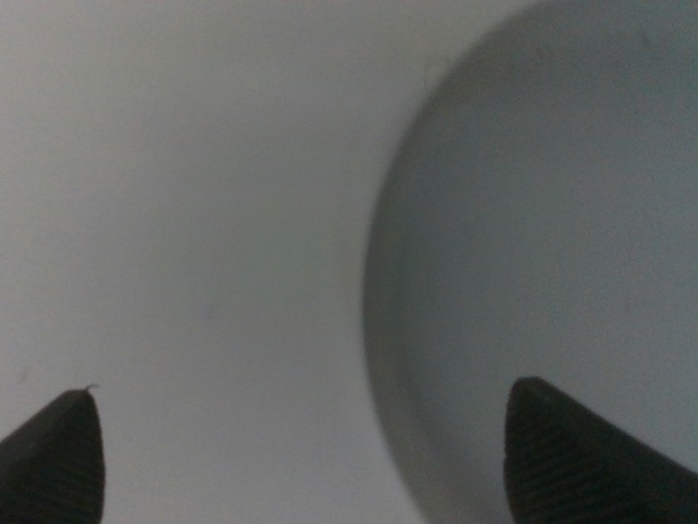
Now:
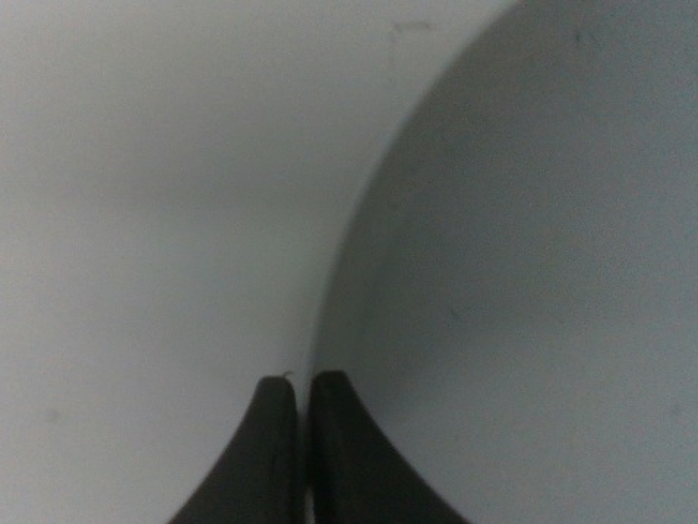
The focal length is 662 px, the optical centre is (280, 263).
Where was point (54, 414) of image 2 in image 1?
[197, 312]
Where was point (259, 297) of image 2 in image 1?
[338, 238]
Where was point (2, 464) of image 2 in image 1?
[160, 345]
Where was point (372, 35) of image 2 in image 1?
[418, 62]
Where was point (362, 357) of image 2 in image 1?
[410, 281]
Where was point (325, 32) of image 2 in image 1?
[386, 59]
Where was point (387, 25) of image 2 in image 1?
[428, 55]
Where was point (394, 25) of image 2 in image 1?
[433, 55]
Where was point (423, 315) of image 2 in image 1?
[454, 253]
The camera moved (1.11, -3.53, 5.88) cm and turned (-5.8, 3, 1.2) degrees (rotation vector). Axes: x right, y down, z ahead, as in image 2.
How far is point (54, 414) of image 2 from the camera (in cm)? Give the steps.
Match in image 1: (197, 312)
Lens distortion: small
Without the rotation = (197, 312) rotated by (5.8, -3, -1.2) degrees = (162, 247)
Parallax in y = 247 - 414 = -167 px
Pixels from centre = 247 - 263 = -16 px
Depth = (focal length × move down - pixels from centre × move ahead) / parallax = (662 × (-3.53) - (-16) × 5.88) / (-167) = (-2336.86 - (-94.08)) / (-167) = -2242.78 / (-167) = 13.4 cm
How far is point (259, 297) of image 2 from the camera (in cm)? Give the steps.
Match in image 1: (338, 238)
Lens distortion: small
Without the rotation = (338, 238) rotated by (5.8, -3, -1.2) degrees = (302, 170)
Parallax in y = 170 - 297 = -127 px
Pixels from centre = 170 - 263 = -93 px
Depth = (focal length × move down - pixels from centre × move ahead) / parallax = (662 × (-3.53) - (-93) × 5.88) / (-127) = (-2336.86 - (-546.84)) / (-127) = -1790.02 / (-127) = 14.1 cm
